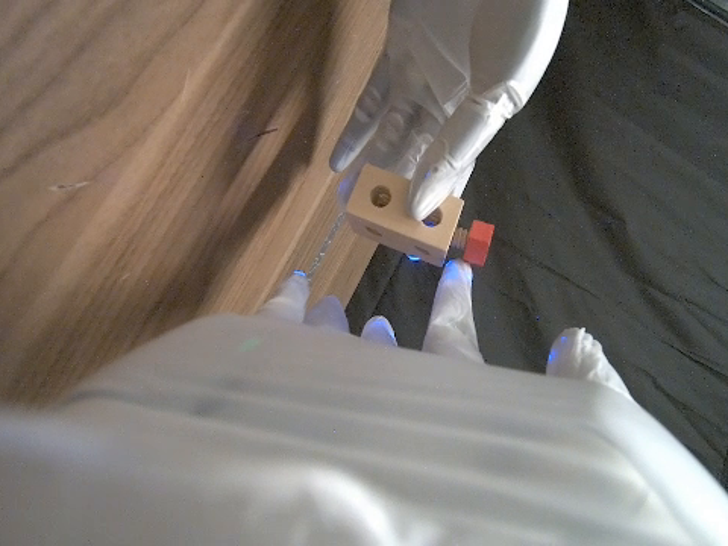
Has the surface at (481, 90) got more than 100 millimeters of space between it and the camera?
=> Yes
How far is the surface at (616, 243) away from the surface at (147, 53)?
=> Approx. 799 millimeters
What's the camera's distance to the surface at (630, 175)?
=> Approx. 675 millimeters
Of the surface at (604, 140) and the surface at (108, 210), which sits deeper in the scene?
=> The surface at (604, 140)
Report the depth value at the surface at (616, 243).
=> Approx. 649 millimeters
What's the depth of the surface at (147, 53) in this frame?
=> Approx. 157 millimeters
What's the camera's distance to the surface at (416, 196)?
=> Approx. 176 millimeters
Determine the distance from the surface at (108, 210) to the surface at (416, 196).
=> Approx. 141 millimeters
